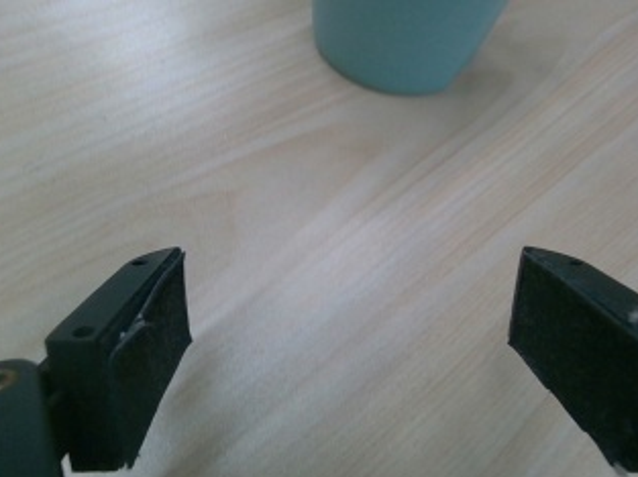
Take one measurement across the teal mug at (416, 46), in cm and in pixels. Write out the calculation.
Actual size ≈ 6.1 cm
Opposite edges: (319, 46), (477, 46)
Apparent size = 477 - 319 = 158 px
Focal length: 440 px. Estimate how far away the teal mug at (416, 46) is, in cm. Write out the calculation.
Distance = focal length * actual size / apparent size = 440 * 6.1 / 158 = 17.0 cm
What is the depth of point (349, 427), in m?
0.12
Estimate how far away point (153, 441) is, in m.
0.11
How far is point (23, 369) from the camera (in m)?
0.06
